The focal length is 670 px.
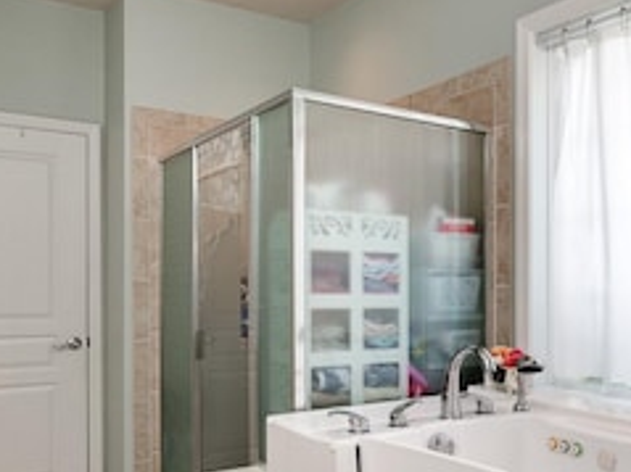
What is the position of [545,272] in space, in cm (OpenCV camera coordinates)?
(83, 14, 235)

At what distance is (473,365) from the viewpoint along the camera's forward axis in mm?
2536

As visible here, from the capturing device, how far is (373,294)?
2355 mm

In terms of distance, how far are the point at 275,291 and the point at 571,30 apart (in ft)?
4.39

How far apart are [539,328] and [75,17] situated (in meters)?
2.93

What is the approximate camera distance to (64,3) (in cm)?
375

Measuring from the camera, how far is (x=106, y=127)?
3.76 meters

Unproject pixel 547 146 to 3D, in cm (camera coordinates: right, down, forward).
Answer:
(84, -31, 236)

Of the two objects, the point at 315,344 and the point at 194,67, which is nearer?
the point at 315,344

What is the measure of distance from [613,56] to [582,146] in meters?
0.30

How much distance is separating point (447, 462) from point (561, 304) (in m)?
1.02

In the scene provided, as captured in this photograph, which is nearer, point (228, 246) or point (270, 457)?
point (270, 457)

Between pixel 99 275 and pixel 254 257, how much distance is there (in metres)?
1.54

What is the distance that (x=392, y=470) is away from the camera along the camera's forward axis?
1.61 metres

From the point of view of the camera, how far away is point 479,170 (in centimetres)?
260

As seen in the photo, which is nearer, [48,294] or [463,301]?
[463,301]

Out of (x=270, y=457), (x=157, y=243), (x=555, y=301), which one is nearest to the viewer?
(x=270, y=457)

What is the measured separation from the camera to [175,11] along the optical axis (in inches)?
141

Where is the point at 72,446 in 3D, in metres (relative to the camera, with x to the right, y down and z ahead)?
(-1.25, 1.12, 3.57)

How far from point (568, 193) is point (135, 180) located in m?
2.11

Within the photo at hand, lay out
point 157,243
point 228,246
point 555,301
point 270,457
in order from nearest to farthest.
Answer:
point 270,457 → point 555,301 → point 228,246 → point 157,243

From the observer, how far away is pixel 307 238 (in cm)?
222

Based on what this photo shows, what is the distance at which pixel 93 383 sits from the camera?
3.63 m
